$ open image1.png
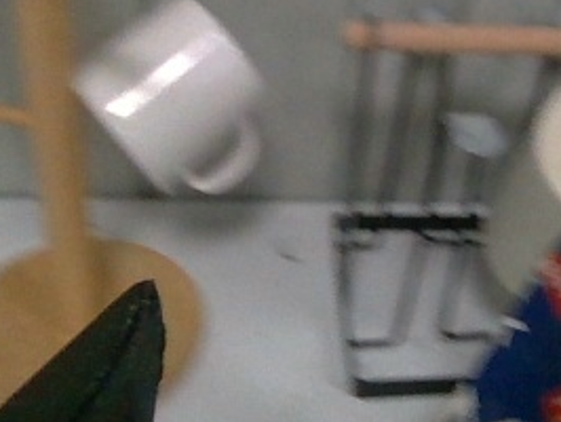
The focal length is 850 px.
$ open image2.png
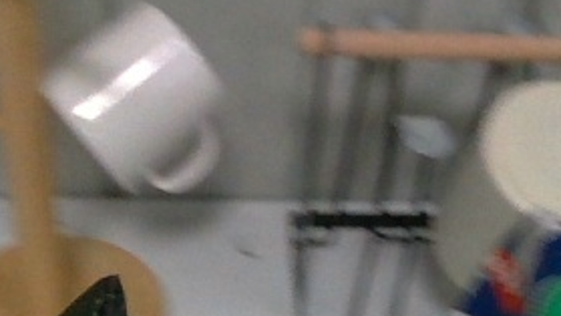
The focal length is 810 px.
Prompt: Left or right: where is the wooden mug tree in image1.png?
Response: left

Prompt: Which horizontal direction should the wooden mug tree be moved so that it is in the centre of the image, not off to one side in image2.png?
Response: right

